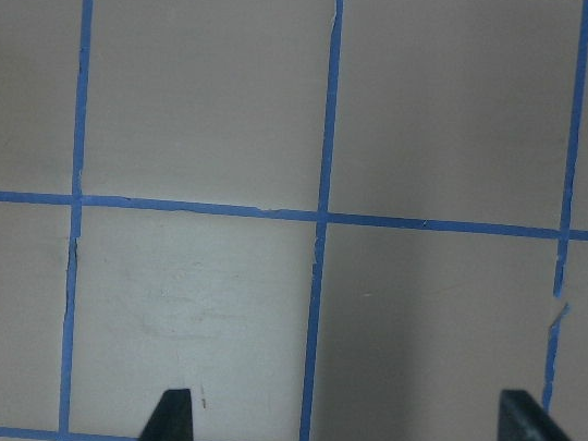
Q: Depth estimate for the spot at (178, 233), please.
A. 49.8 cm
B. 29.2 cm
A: A
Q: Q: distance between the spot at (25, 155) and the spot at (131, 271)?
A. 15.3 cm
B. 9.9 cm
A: A
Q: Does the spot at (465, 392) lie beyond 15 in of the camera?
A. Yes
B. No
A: A
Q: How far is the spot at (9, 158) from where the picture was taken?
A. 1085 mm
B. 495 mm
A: B
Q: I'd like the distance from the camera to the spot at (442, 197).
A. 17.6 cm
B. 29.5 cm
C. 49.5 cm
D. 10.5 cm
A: C
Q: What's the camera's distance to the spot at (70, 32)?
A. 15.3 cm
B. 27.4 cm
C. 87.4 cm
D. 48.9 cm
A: D
